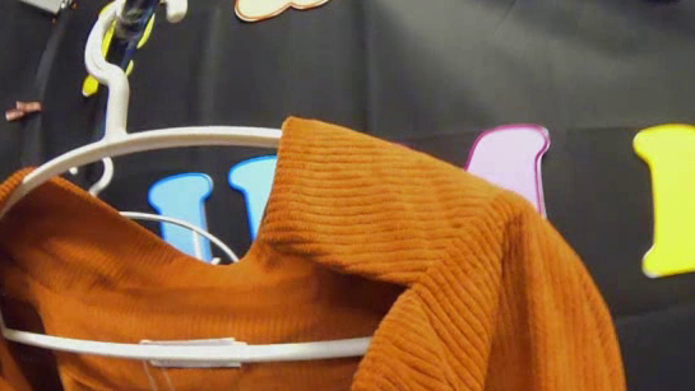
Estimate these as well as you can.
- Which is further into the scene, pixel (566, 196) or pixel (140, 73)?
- Pixel (140, 73)
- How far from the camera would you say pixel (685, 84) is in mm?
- 547 millimeters
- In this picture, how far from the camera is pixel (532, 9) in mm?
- 635 millimeters
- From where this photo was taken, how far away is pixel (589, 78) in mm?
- 599 millimeters
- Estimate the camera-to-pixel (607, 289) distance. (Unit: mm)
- 566 millimeters
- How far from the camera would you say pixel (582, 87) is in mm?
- 602 millimeters
